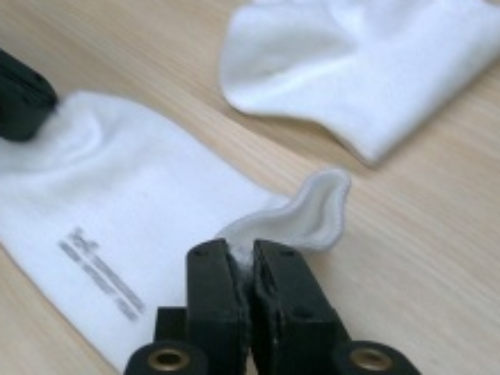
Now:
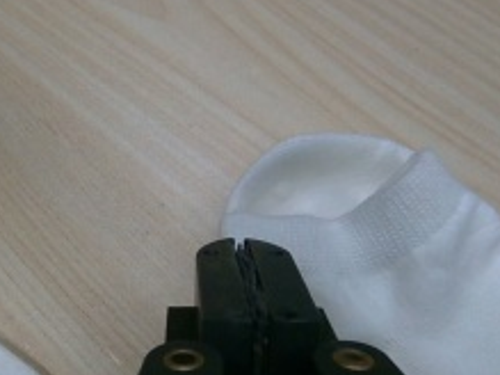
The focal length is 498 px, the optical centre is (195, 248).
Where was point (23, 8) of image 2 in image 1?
out of view
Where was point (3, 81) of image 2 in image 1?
[134, 3]
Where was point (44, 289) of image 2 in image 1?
[166, 95]
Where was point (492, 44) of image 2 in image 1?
out of view
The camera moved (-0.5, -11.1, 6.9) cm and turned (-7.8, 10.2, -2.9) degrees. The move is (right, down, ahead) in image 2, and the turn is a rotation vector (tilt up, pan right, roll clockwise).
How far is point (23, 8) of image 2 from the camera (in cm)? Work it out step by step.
Match in image 1: out of view, so can't triangulate
Estimated depth ≈ 17.7 cm
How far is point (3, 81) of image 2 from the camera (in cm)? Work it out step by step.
Match in image 1: (134, 3)
Lens distortion: small
Corrected for the turn = (134, 3) rotated by (7.8, -10.2, 2.9) degrees = (48, -106)
Shift in y = -106 - 81 = -187 px
Pixels from centre = -106 - 248 = -354 px
Depth = (focal length × move down - pixels from centre × move ahead) / shift = (498 × (-11.1) - (-354) × 6.9) / (-187) = (-5527.8 - (-2442.6)) / (-187) = -3085.2 / (-187) = 16.5 cm
